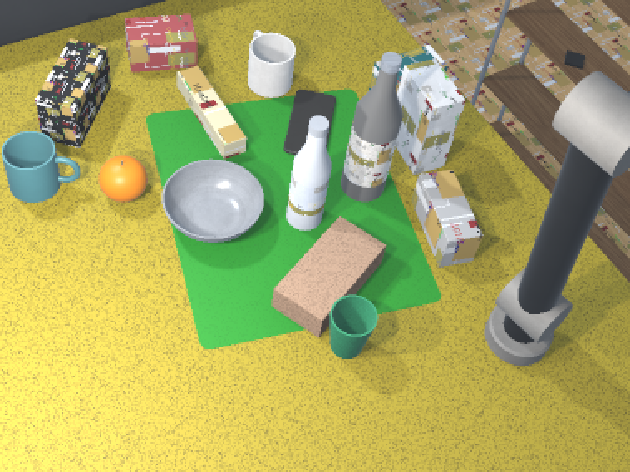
Depth of the box seen at (446, 218) from the viewer? No need to be exact. Answer: approximately 150 cm
Work out how much farther the spot at (310, 112) lies from the camera than the bottle seen at (374, 135) does. No need to be exact. Answer: approximately 23 cm
Can you tell me whether the spot at (569, 191) or the mug seen at (30, 155) is closer to the camera? Answer: the spot at (569, 191)
Work out how far the spot at (275, 454) is from the camera's viewpoint. No need to be exact. Answer: approximately 132 cm
